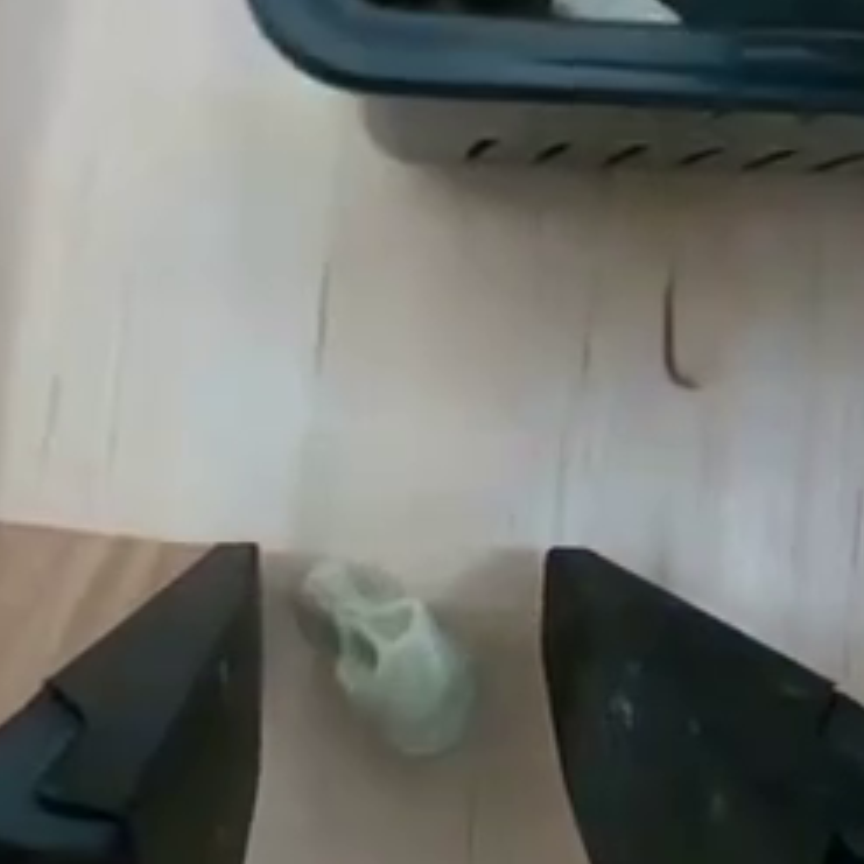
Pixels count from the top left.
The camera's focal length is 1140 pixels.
If we moved the black bin at <750, 57> instead of the camera, which way sideways would it need to go to be horizontally centred in the photo?
[A] left
[B] right
[A] left
Is the black bin at <750, 57> positioned on the right or on the left of the pale skull trinket, as seen in the image?
[A] left
[B] right
[B] right
Thinking about the pale skull trinket, would the black bin at <750, 57> need to go farther away from the camera or closer to the camera to end up in the same spot?
[A] closer
[B] farther
[B] farther
For moving the pale skull trinket to the black bin at <750, 57>, state the direction in the image: up or down.
[A] up
[B] down
[A] up
